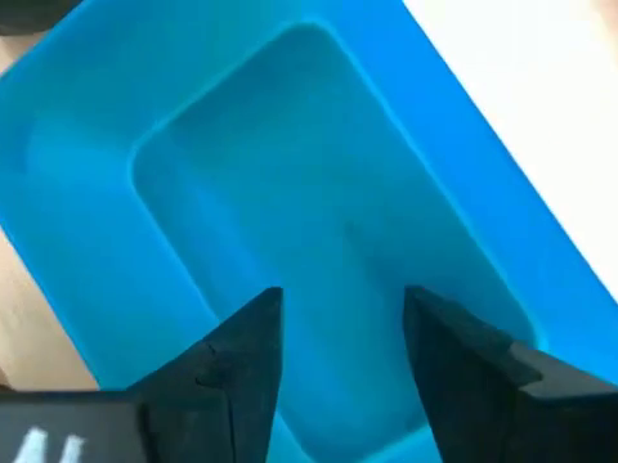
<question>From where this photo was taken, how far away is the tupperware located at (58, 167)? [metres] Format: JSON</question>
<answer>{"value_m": 0.146}</answer>
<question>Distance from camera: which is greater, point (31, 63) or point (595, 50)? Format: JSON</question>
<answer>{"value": "point (595, 50)"}</answer>
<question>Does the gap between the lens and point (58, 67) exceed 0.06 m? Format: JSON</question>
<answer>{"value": true}</answer>
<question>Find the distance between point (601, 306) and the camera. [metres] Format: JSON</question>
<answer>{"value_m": 0.099}</answer>
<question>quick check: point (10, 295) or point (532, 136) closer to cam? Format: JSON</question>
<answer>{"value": "point (532, 136)"}</answer>
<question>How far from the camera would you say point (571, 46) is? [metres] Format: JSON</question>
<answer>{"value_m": 0.151}</answer>
